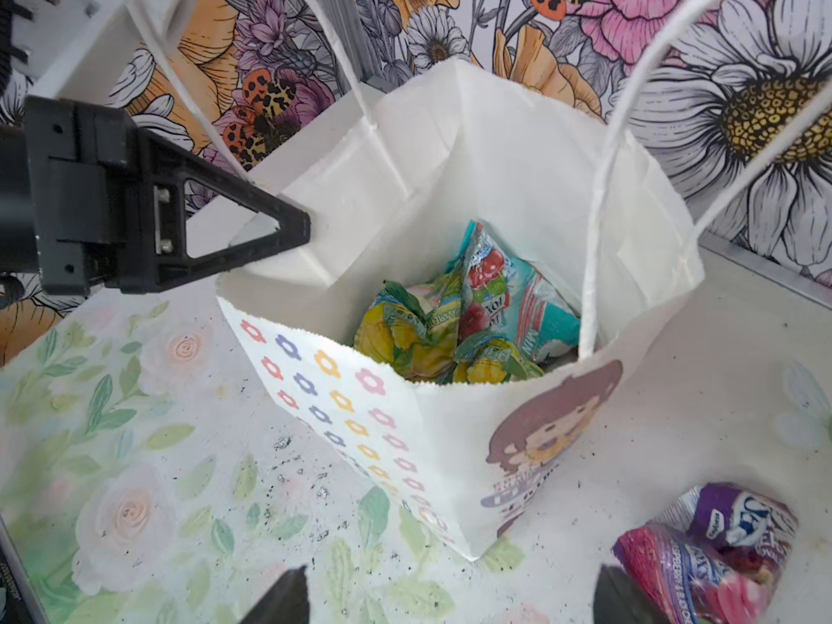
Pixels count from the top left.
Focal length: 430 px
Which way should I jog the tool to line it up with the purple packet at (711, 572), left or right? right
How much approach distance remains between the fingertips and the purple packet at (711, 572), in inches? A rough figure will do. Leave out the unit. 5
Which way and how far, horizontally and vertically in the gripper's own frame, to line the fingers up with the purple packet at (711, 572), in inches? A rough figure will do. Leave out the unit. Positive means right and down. [7, 6]
